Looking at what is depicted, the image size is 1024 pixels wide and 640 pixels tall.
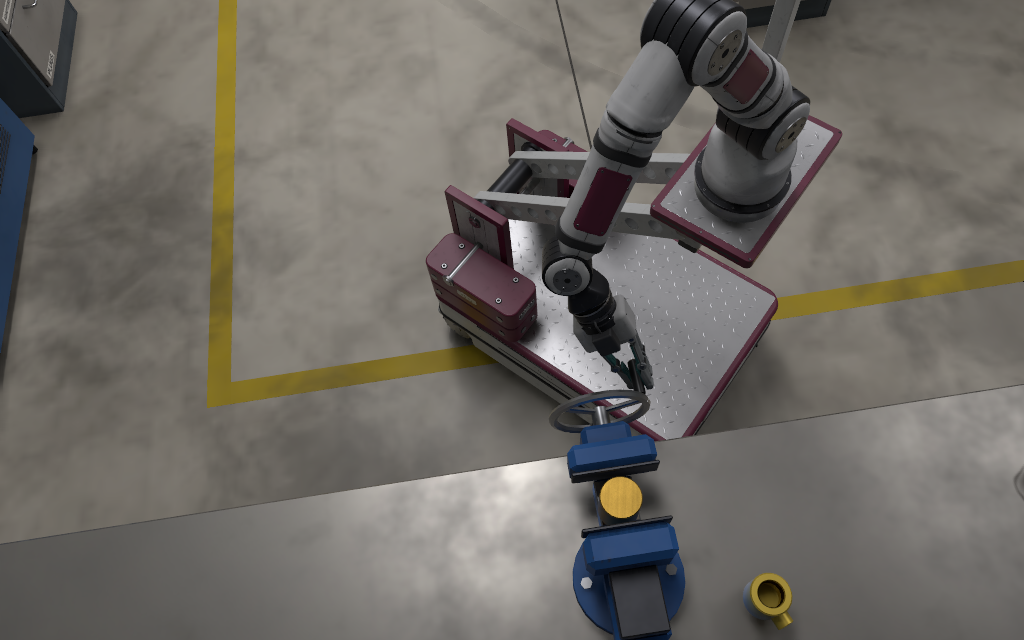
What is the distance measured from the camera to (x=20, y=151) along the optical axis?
8.780 feet

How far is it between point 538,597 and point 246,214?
1.84 m

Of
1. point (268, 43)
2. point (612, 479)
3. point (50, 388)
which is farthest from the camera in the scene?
point (268, 43)

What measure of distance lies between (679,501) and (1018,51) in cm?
240.3

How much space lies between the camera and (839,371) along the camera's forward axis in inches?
89.70

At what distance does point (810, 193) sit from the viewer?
2548 millimetres

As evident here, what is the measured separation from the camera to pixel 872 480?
1.28 meters

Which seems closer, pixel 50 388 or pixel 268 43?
pixel 50 388

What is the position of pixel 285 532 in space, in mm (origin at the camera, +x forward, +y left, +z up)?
(1302, 367, -344)

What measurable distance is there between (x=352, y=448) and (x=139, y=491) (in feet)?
1.97

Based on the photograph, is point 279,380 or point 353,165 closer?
point 279,380

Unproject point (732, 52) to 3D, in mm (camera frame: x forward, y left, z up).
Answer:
(937, -257, 312)

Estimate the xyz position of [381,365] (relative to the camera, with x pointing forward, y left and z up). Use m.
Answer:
(2.368, 0.385, -0.134)

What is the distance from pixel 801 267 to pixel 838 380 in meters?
0.37

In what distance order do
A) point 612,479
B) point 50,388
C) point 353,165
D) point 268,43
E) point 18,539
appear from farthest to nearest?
point 268,43 > point 353,165 > point 50,388 > point 18,539 > point 612,479

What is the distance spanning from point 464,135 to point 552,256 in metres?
1.73

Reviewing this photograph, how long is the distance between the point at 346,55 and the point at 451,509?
2.12 meters

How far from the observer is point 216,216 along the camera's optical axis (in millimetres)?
2641

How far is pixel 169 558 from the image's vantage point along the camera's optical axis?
4.247 ft

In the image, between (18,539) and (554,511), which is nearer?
(554,511)

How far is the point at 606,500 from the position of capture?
1.15 meters

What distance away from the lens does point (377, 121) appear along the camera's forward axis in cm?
278.1

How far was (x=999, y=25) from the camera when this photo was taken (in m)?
2.81
